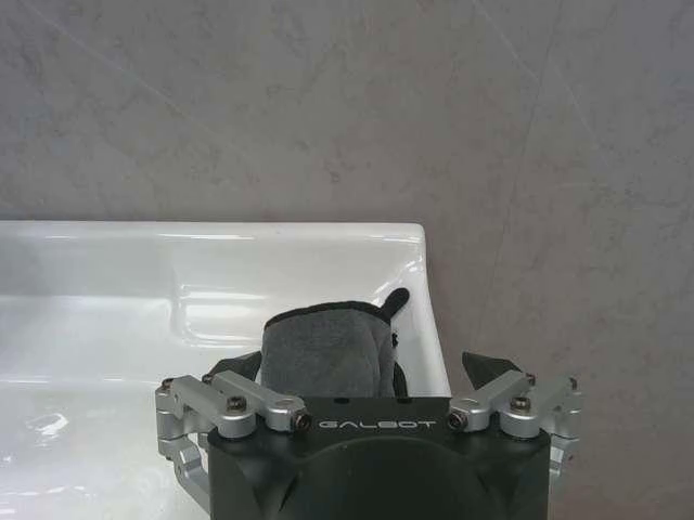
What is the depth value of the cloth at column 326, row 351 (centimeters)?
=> 27.5 centimeters
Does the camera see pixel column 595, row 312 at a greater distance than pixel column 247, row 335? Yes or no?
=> yes
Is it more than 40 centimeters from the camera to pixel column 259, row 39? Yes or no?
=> no
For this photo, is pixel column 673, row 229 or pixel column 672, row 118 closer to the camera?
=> pixel column 672, row 118
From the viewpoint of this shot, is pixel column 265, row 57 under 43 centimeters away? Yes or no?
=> yes
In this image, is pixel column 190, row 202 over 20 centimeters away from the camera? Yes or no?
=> yes
